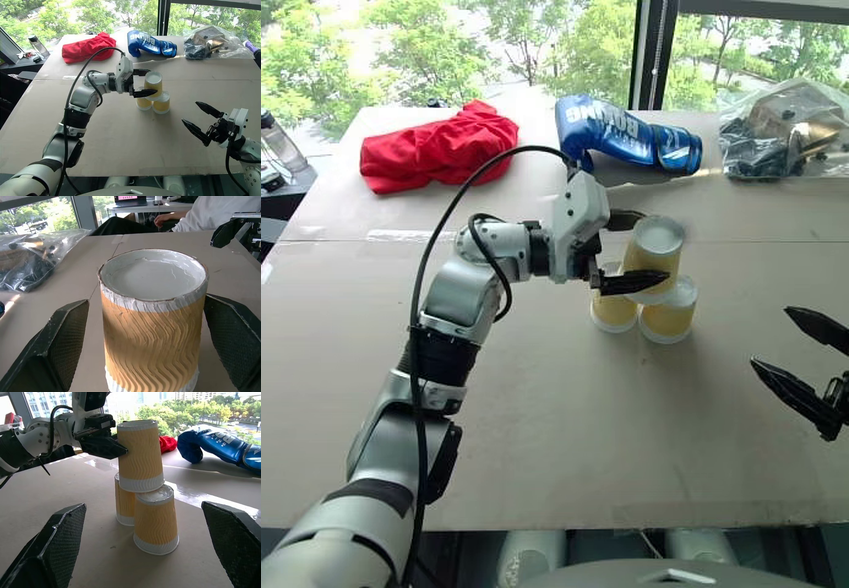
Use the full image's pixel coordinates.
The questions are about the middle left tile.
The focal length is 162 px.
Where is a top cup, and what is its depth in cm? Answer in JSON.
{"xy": [152, 330], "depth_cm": 7.1}
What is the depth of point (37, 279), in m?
0.375
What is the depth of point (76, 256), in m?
0.503
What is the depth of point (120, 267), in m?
0.100
